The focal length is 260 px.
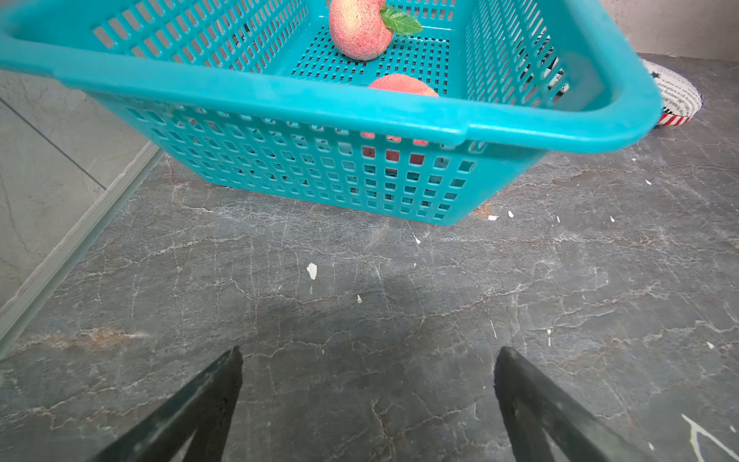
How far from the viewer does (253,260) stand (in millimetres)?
166

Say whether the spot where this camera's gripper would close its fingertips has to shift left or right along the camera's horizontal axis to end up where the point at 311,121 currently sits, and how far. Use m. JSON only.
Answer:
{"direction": "left", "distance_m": 0.018}

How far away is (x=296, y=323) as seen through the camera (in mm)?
146

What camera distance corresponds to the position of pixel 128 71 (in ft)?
0.286

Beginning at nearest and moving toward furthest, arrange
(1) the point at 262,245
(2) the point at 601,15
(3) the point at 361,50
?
(2) the point at 601,15
(1) the point at 262,245
(3) the point at 361,50

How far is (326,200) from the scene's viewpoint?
0.580ft

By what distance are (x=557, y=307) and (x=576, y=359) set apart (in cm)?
2.6

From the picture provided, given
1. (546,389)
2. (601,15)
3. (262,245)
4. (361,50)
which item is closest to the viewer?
(546,389)

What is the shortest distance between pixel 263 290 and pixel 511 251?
0.160 meters

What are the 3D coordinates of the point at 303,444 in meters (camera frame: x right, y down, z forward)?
(-0.030, 0.096, 0.118)

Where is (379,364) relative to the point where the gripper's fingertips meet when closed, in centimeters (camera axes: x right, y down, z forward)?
(0.6, 2.0, 4.0)

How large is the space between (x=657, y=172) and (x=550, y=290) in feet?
0.512

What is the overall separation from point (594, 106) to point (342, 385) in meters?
0.154

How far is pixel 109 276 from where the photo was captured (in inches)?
6.28

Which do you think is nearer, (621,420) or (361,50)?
(621,420)

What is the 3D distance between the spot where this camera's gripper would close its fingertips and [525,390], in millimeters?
50

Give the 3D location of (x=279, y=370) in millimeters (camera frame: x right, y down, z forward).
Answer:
(-46, 72, 133)

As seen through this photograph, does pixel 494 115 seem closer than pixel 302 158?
Yes

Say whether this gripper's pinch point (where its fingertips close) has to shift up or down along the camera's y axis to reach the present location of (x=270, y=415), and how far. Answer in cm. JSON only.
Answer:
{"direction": "down", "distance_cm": 3.7}

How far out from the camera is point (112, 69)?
88 mm

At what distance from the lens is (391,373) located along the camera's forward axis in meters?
0.133

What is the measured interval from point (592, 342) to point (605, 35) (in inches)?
5.54

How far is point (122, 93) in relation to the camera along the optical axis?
8.7 centimetres

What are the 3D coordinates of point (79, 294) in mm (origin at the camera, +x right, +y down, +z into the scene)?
(-172, 41, 154)

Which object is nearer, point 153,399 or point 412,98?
point 412,98

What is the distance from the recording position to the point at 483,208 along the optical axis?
190 millimetres

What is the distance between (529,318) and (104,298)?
24.8 centimetres
